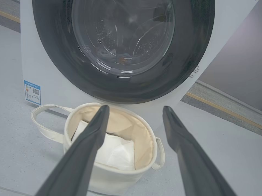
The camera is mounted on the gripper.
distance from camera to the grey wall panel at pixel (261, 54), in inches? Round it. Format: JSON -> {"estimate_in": 44}
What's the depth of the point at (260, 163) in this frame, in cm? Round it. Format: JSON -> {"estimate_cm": 94}
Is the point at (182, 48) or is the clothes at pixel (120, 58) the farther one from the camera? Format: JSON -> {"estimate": "clothes at pixel (120, 58)"}
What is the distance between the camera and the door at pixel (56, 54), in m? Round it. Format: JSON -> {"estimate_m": 0.41}
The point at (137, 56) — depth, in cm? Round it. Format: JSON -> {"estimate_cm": 46}
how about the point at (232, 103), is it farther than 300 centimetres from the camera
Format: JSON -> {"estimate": false}
